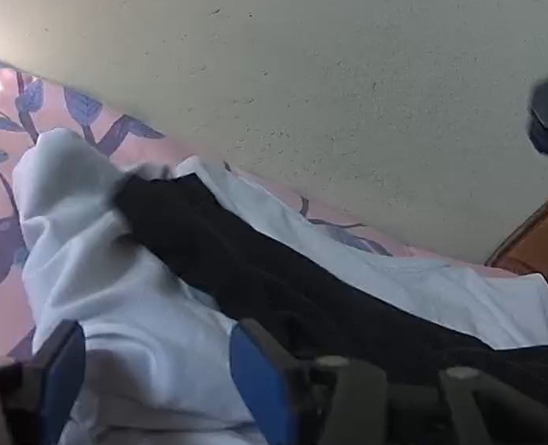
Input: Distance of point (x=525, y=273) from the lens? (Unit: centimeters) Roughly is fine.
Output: Close to 54 cm.
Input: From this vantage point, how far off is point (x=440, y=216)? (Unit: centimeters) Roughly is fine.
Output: Somewhere near 50 cm.
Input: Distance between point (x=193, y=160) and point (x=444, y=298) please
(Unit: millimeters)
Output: My estimate is 208 mm.
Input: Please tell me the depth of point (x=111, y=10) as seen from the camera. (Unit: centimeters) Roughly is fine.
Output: About 36 cm from the camera.
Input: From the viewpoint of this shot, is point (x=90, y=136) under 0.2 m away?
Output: no
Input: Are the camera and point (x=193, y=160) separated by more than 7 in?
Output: yes
